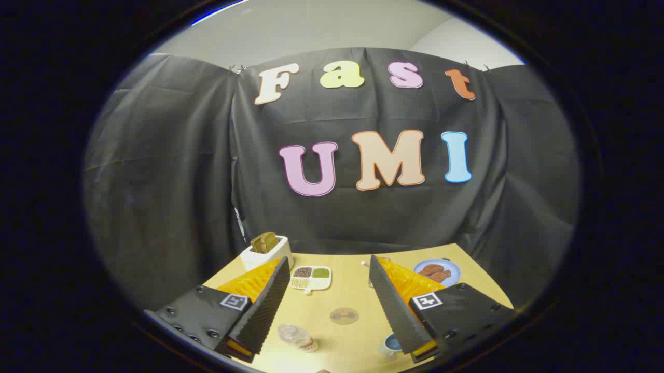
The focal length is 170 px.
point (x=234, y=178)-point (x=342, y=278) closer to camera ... Point (x=342, y=278).
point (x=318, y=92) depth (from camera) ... 754 mm.
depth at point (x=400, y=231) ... 817 mm.
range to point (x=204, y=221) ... 689 mm.
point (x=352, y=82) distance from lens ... 716 mm.
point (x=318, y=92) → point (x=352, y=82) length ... 196 mm.
